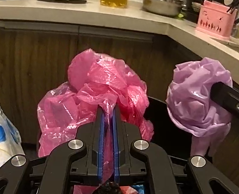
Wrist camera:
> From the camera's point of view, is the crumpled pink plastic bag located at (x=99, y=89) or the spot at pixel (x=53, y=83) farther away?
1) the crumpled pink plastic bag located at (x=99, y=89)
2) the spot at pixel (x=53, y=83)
2)
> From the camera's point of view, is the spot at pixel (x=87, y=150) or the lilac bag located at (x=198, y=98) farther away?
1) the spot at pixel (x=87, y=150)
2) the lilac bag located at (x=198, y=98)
2)
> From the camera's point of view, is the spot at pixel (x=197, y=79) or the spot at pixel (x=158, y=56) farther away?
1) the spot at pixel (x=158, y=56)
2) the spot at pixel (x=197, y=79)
1)
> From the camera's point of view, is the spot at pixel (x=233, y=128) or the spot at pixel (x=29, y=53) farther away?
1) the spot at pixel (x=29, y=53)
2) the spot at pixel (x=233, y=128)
1)
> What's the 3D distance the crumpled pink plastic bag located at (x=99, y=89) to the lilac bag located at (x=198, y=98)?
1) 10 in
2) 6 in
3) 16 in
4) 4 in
4)
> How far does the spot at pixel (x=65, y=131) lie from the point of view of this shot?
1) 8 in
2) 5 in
2)
